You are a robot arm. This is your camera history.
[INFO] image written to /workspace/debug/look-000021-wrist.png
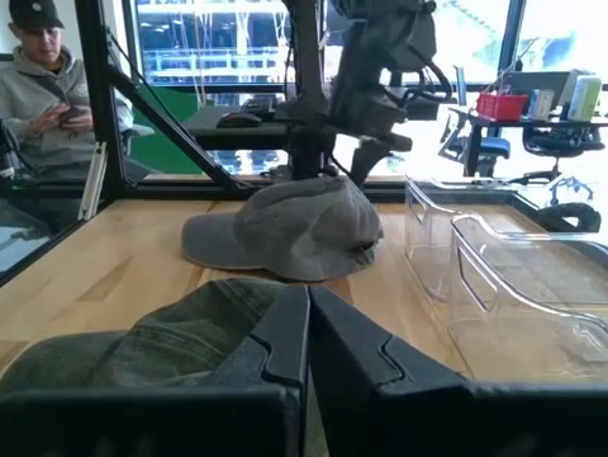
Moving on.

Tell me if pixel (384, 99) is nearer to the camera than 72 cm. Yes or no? Yes
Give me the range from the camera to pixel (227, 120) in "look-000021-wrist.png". Around 117.6 cm.
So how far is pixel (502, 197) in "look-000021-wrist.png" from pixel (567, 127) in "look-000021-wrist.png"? The distance is about 214.7 cm.
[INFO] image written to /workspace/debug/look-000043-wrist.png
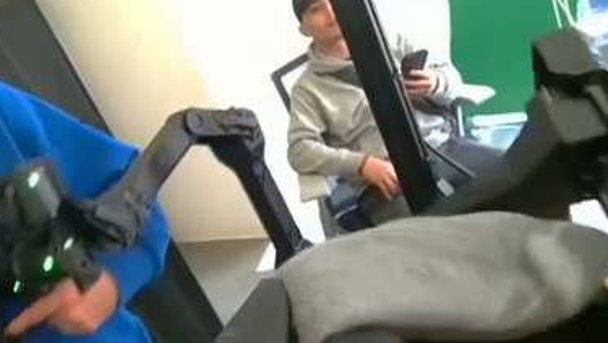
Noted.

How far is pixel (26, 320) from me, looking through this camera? I'd say 55.9 cm.
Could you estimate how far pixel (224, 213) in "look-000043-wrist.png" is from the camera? The camera is 374.5 cm from pixel (224, 213) in "look-000043-wrist.png".
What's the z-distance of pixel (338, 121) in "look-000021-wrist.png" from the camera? I'd say 53.2 cm.
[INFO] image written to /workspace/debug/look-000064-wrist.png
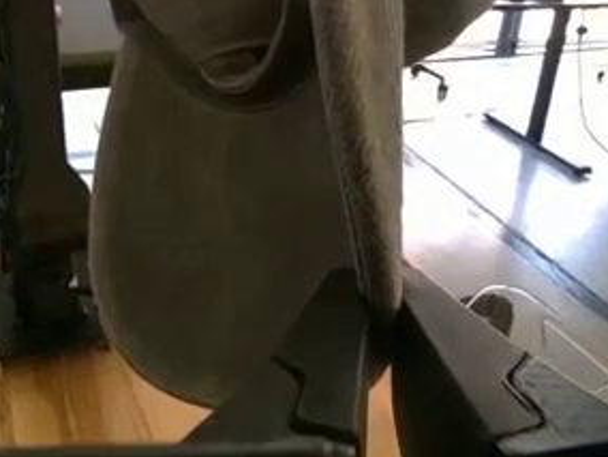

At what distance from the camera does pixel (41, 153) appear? Roughly 56.7 cm from the viewpoint.
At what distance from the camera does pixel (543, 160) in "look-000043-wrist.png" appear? Looks like 20.2 cm.
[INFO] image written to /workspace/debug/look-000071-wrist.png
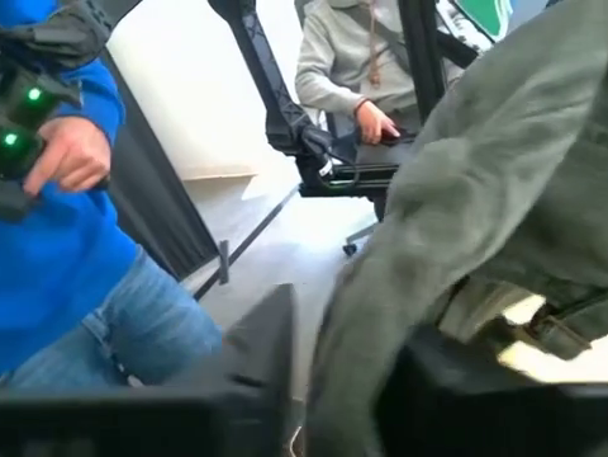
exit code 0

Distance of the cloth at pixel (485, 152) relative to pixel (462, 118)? Around 1.5 cm, point to point.
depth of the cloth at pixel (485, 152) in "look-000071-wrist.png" It's about 9.5 cm away.
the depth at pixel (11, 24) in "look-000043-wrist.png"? Maybe 224.1 cm.
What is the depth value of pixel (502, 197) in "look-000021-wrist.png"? It's roughly 77.0 cm from the lens.
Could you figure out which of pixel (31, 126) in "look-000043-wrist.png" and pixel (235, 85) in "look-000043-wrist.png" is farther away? Pixel (235, 85) in "look-000043-wrist.png" is further away.
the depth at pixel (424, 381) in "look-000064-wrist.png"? The camera is 7.9 cm from pixel (424, 381) in "look-000064-wrist.png".
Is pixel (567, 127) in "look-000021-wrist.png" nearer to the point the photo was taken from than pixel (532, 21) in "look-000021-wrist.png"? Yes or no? Yes
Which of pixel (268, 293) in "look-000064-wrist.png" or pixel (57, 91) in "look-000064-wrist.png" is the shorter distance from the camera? Should be pixel (268, 293) in "look-000064-wrist.png".
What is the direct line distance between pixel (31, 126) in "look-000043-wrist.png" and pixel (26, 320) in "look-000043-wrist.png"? Straight line: 26.8 cm.
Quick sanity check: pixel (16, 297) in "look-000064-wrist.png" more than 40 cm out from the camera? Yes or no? Yes
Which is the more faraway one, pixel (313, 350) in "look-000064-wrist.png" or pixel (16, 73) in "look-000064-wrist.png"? It's pixel (16, 73) in "look-000064-wrist.png".
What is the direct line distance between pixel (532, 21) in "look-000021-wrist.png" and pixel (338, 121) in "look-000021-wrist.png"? approx 348.7 cm
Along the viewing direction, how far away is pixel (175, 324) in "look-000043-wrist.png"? I'd say 254.1 cm.
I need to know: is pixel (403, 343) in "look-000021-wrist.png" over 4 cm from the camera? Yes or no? Yes
